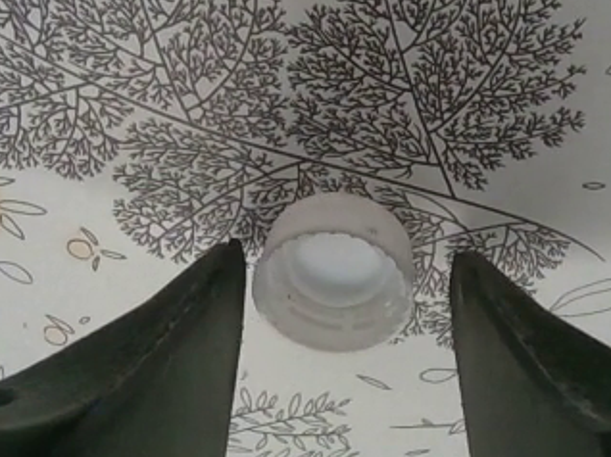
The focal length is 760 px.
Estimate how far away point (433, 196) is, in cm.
14.7
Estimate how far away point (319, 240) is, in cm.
14.7
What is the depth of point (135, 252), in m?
0.160
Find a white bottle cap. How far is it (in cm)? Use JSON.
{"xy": [337, 273], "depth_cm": 14.5}
